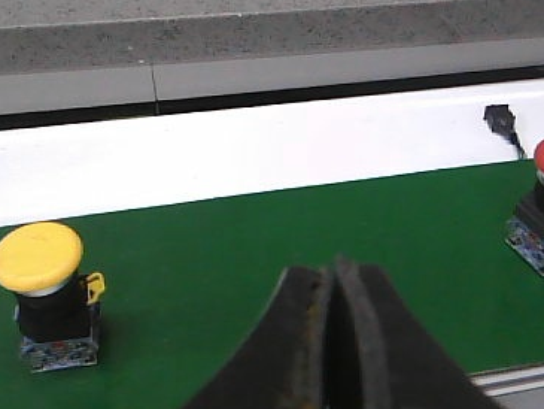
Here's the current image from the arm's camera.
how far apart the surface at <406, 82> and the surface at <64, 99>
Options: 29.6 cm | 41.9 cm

29.6 cm

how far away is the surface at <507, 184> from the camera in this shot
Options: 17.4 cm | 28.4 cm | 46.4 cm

46.4 cm

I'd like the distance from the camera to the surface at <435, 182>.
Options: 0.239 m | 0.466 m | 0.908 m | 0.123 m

0.466 m

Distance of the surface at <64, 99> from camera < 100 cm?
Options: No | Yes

Yes

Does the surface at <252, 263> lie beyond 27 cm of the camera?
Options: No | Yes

Yes

